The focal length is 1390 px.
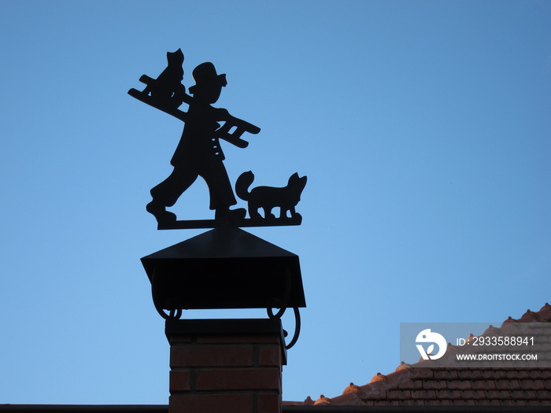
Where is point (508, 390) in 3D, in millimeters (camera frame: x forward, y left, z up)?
(13773, -2307, -1827)

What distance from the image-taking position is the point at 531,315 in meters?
16.5

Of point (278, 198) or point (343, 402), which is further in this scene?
point (343, 402)

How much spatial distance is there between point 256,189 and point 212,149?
1.11 ft

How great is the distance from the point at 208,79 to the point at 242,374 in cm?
168

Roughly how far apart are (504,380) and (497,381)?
95mm

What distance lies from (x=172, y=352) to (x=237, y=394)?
0.35 meters

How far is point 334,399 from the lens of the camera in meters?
13.7

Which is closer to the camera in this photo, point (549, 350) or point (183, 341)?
point (183, 341)

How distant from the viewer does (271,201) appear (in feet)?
18.2

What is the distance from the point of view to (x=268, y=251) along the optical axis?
5.18 meters

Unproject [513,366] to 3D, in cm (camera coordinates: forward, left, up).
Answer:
(1440, -247, -166)

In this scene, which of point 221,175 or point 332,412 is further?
point 221,175

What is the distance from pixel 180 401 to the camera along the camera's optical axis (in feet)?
15.6

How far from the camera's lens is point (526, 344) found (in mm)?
15187

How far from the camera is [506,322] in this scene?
648 inches

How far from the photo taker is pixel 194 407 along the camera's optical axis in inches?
186

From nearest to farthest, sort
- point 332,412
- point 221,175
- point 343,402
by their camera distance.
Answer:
point 332,412 < point 221,175 < point 343,402

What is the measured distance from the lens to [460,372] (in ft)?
46.8

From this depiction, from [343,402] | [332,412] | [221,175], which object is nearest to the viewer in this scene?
[332,412]

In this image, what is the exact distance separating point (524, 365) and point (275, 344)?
9.85m

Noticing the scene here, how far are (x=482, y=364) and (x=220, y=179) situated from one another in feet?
30.8

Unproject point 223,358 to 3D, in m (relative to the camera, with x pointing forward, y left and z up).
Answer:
(4.92, 0.19, -0.54)
